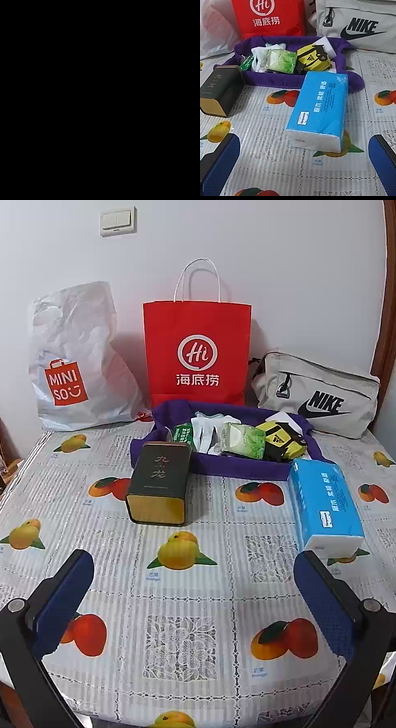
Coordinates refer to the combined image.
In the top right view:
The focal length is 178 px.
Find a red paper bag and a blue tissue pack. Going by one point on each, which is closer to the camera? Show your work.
Red paper bag: pixel (268, 3), depth ≈ 51.5 cm
Blue tissue pack: pixel (319, 107), depth ≈ 29.8 cm
Depths: 29.8 < 51.5
Closer to the camera: blue tissue pack
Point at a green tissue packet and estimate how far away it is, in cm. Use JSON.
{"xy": [282, 61], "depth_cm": 44.3}
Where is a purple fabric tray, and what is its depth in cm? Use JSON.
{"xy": [278, 80], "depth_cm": 42.7}
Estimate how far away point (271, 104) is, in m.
0.401
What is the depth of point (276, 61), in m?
0.440
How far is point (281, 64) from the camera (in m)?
0.440
